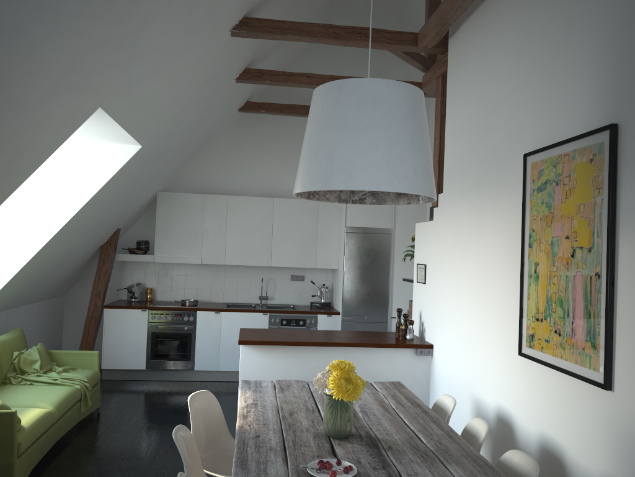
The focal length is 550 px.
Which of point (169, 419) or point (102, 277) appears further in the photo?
point (102, 277)

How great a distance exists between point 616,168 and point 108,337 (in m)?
5.95

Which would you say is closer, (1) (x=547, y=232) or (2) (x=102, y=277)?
(1) (x=547, y=232)

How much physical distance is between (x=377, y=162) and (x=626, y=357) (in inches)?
53.0

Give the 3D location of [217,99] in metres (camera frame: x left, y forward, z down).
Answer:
(1.09, 5.99, -1.52)

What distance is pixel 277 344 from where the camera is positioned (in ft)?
15.1

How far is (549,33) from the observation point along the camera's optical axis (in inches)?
121

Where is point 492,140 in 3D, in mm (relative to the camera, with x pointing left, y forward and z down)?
(-1197, 3770, -670)

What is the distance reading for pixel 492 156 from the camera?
148 inches

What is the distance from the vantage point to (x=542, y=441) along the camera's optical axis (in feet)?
9.72

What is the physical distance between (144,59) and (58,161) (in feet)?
6.12

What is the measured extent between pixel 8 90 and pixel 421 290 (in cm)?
371

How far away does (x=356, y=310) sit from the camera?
703cm

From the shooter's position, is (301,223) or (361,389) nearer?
(361,389)

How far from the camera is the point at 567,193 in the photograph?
278cm

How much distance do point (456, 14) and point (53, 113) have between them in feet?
9.47

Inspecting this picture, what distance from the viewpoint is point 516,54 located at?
11.4ft

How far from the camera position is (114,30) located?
306cm

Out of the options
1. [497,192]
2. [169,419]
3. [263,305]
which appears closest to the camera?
[497,192]

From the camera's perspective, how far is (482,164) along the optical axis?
3.92 m

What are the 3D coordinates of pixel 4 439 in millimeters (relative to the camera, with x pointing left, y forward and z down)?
(1951, 3423, 1249)

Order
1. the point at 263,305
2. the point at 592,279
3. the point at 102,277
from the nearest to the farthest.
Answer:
the point at 592,279
the point at 102,277
the point at 263,305

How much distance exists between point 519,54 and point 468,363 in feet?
7.01
